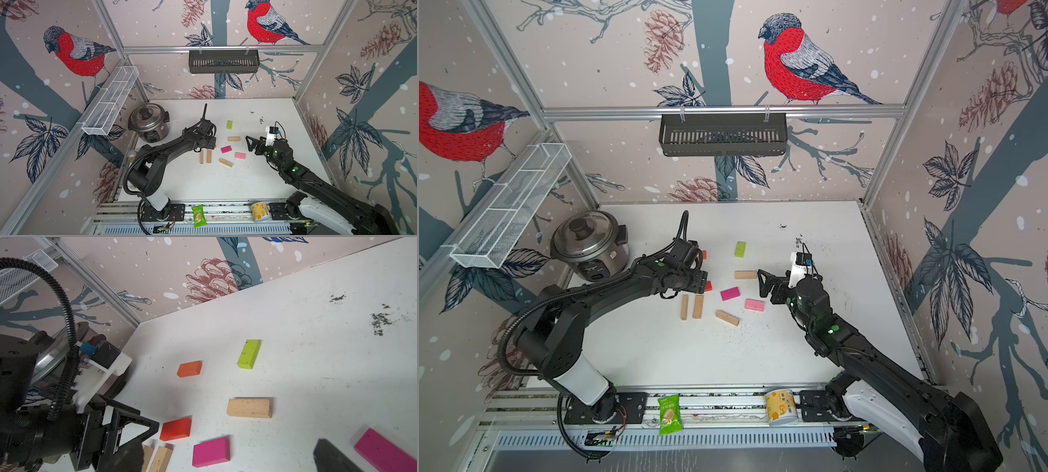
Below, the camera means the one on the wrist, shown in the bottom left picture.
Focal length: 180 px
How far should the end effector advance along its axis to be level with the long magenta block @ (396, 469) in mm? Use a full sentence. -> Depth-wise, along the approach, the long magenta block @ (396, 469) lies in front of the fingers by 46 mm.
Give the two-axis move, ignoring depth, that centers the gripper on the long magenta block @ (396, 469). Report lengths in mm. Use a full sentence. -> Depth aside, aligning with the long magenta block @ (396, 469) needs a move of 168 mm right and 93 mm down.
